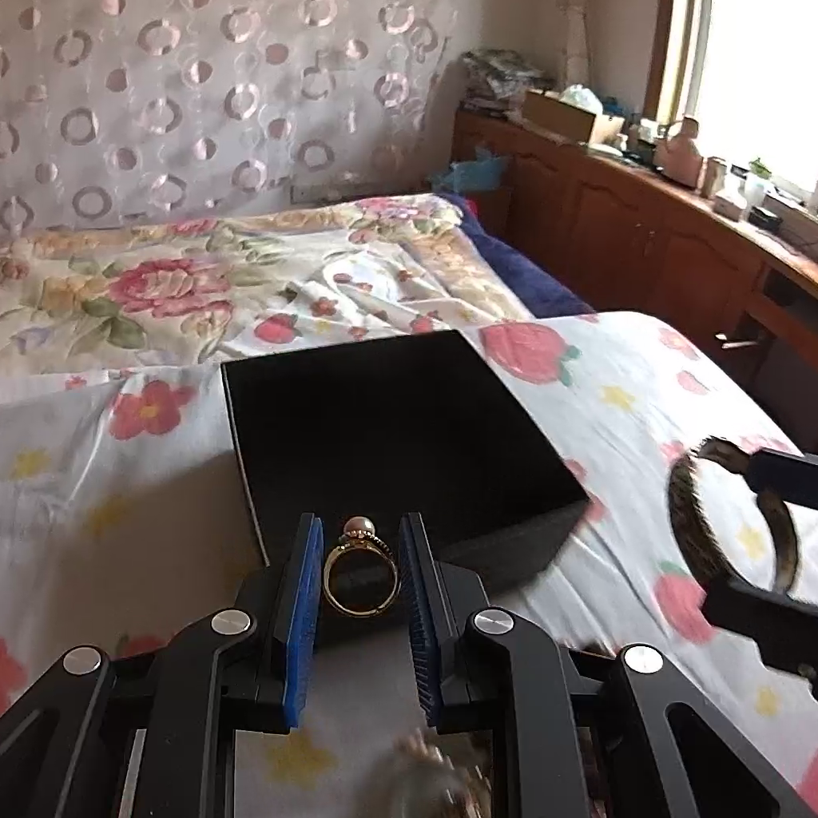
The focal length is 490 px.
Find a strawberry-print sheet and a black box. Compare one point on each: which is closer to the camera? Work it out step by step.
Strawberry-print sheet: pixel (58, 517), depth ~ 21.8 cm
Black box: pixel (391, 426), depth ~ 25.1 cm
Comparison: 21.8 < 25.1
Answer: strawberry-print sheet
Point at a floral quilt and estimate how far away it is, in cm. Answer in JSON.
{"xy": [164, 293], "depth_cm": 92.4}
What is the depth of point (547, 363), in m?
0.347
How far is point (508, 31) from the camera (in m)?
1.700
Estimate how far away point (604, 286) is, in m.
1.469
